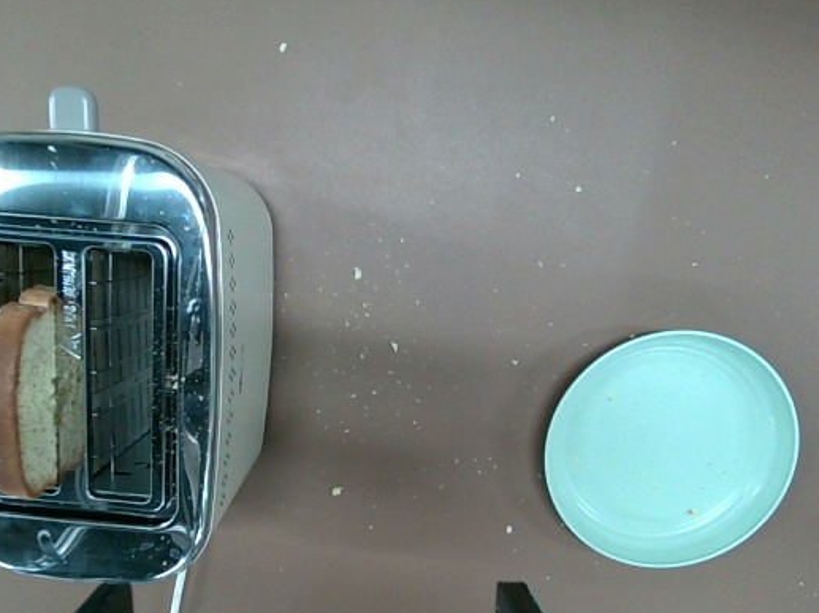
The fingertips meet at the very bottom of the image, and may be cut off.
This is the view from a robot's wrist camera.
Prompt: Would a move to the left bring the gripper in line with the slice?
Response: yes

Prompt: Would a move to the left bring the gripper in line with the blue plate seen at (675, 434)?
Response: no

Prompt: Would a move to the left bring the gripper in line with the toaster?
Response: yes

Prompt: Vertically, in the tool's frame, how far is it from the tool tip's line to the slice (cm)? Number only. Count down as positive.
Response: -2.1

